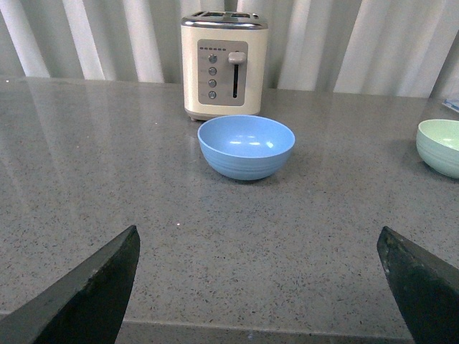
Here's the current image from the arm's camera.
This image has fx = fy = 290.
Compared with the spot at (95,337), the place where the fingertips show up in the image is higher.
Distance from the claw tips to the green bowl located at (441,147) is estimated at 41 centimetres.
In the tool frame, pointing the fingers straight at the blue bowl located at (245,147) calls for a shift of 2 centimetres right and 12 centimetres down.
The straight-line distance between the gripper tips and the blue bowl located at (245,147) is 35 centimetres.
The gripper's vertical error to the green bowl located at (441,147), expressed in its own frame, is 9 centimetres down.
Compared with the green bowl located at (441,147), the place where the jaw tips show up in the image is lower.
